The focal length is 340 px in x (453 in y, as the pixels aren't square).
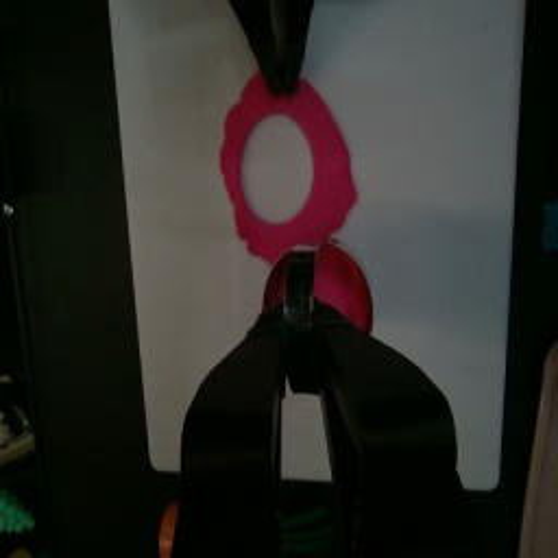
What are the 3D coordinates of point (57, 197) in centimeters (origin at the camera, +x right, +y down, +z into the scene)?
(-17.3, -4.8, 26.5)

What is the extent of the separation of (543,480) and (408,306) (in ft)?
0.45

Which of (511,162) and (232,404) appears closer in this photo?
(232,404)

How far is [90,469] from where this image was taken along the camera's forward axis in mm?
300

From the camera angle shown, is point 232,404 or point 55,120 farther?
point 55,120

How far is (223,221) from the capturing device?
0.25 meters

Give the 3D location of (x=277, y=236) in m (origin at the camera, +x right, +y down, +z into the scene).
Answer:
(-0.001, -0.023, 0.241)

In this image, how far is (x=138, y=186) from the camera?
0.25 meters

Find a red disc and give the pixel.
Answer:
[338, 301]

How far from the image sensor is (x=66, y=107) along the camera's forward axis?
0.830 ft

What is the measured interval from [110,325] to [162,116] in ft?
0.43

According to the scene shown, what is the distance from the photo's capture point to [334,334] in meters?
0.11

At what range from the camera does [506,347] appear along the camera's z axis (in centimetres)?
23.2

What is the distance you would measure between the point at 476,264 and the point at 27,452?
38.9 centimetres

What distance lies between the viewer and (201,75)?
0.769 ft

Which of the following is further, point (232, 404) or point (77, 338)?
point (77, 338)

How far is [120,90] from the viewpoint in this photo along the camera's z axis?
245 mm

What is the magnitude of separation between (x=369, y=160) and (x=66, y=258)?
0.24 meters
